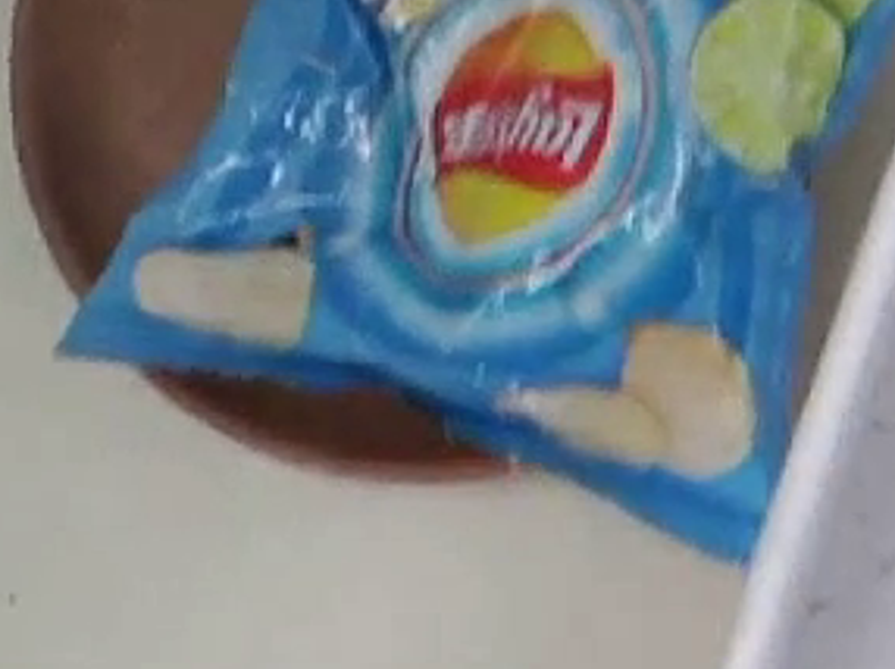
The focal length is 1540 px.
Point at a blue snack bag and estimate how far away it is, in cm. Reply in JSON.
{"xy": [492, 182], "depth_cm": 24.5}
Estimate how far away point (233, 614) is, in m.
0.307
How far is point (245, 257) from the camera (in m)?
0.264
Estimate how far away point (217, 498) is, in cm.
30.6
